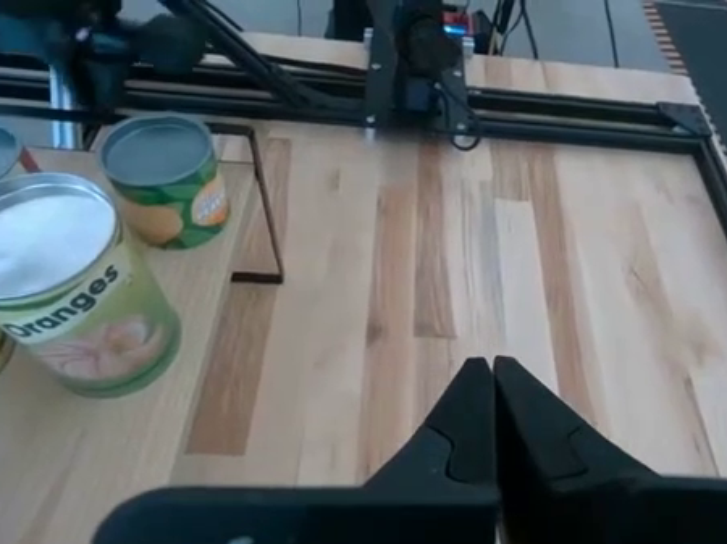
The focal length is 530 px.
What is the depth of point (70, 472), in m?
0.260
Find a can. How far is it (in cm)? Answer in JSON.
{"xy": [54, 275], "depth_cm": 21.2}
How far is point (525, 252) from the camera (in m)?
0.567
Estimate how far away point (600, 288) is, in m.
0.550
